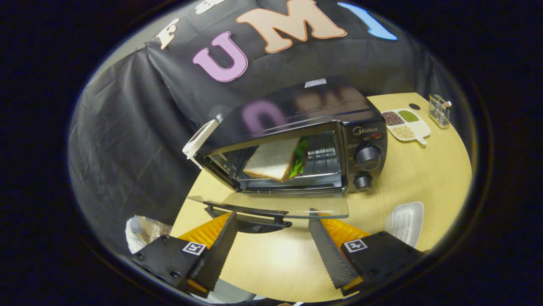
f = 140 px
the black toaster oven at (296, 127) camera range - 15 centimetres.
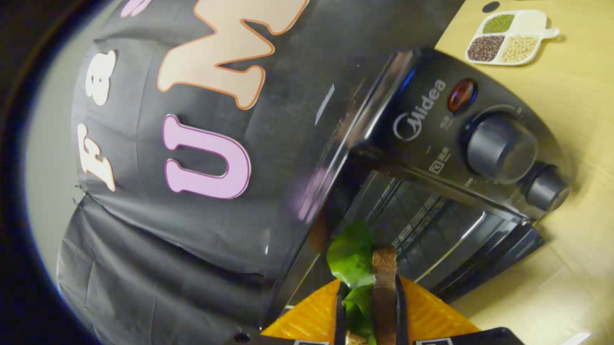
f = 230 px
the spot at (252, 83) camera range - 52 centimetres.
